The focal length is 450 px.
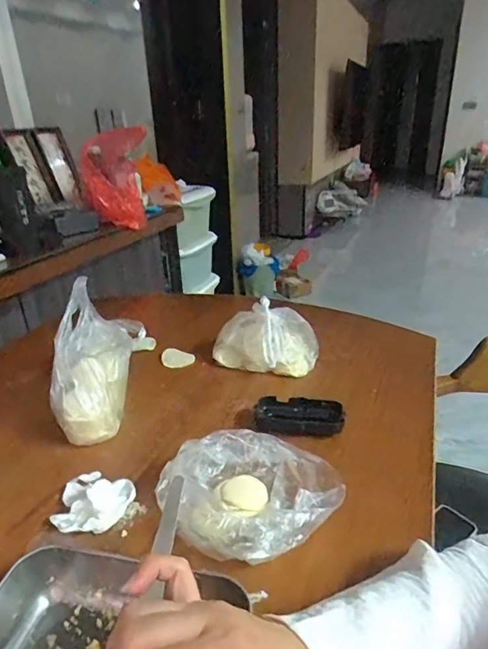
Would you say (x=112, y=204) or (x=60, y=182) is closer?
(x=112, y=204)

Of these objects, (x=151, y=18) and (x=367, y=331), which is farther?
(x=151, y=18)

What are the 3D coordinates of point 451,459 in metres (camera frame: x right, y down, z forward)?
(0.846, 0.557, 1.855)

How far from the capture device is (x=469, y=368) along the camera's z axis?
964 mm

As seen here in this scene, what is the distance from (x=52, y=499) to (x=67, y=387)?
131 mm

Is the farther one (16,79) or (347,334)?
(16,79)

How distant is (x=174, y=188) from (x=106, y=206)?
0.500m

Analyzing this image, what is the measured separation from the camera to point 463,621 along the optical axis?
0.299 meters

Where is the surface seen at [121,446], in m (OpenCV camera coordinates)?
(-0.154, 0.153, 0.555)

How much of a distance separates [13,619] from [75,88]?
1904mm

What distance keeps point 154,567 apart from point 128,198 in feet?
3.901

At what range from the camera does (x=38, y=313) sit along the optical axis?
101.1 cm

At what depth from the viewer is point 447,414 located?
6.208 feet

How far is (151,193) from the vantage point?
66.89 inches

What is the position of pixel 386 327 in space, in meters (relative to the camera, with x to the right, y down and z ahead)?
(0.263, 0.007, 0.852)

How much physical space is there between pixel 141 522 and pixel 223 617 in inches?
9.64

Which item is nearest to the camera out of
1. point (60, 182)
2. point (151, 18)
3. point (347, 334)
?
point (347, 334)

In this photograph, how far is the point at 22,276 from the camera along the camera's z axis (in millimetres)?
1004

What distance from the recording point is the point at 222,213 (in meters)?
2.820

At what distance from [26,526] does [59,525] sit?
2.11 inches

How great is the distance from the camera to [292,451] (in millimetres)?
511

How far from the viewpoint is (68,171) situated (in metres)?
1.517

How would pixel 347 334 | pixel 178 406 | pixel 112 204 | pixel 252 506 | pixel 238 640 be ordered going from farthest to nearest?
pixel 112 204, pixel 347 334, pixel 178 406, pixel 252 506, pixel 238 640
